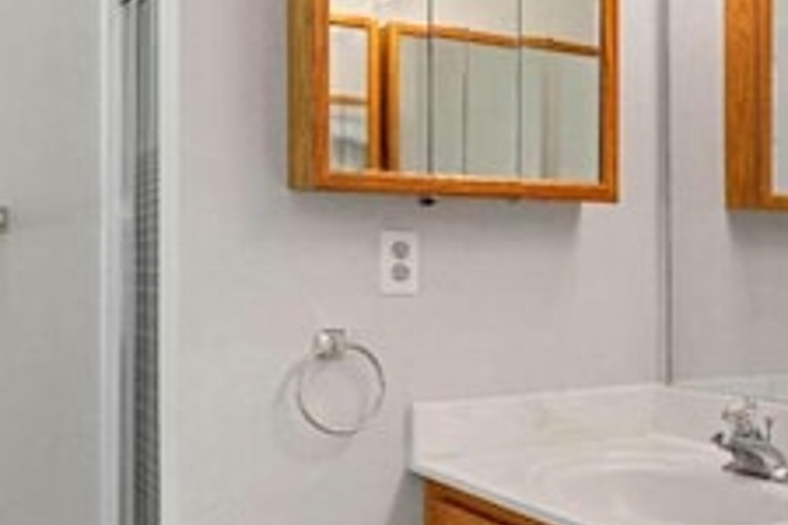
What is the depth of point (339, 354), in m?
1.805
